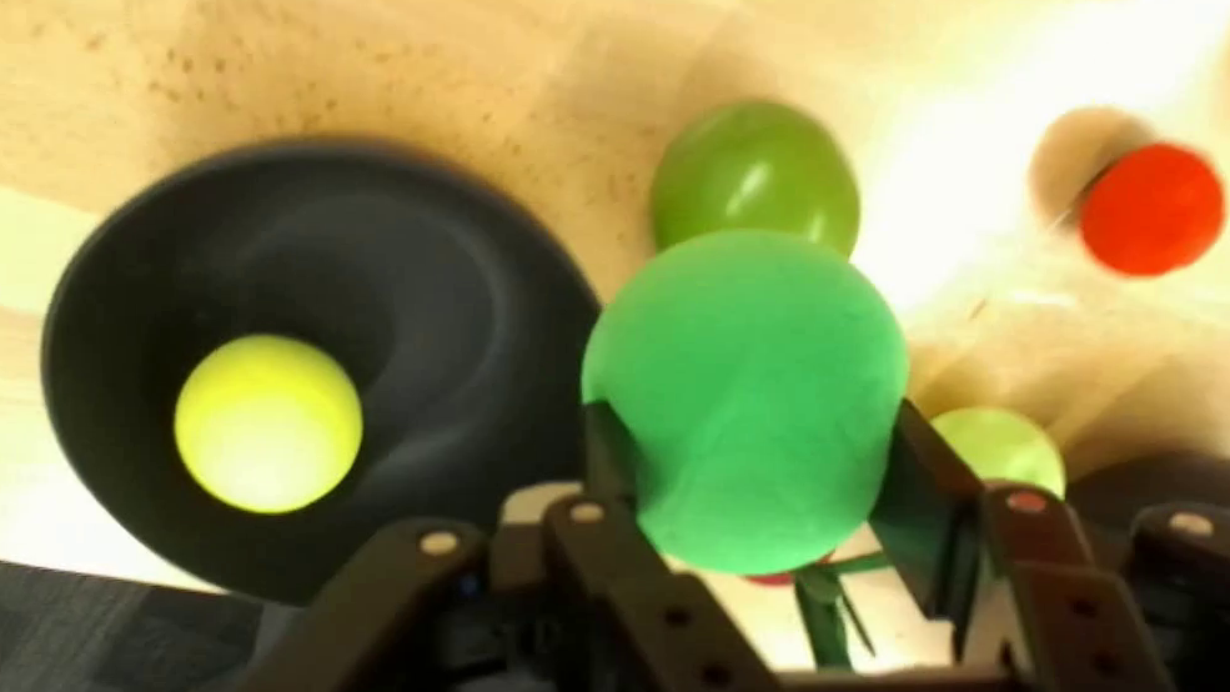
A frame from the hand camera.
Operator: If a sideways scanning beam hits the green ball at 746,362 after the yellow ball at 269,400, is it travelling toward the left or right?
Robot: right
Operator: Cutting the print down the middle and keeping only the left piece, would you still have most of the black bowl at 324,241?
Robot: yes
Operator: When the yellow ball at 269,400 is pulled away from the green ball at 746,362, which side of the yellow ball at 269,400 goes last, left or right?
Robot: right
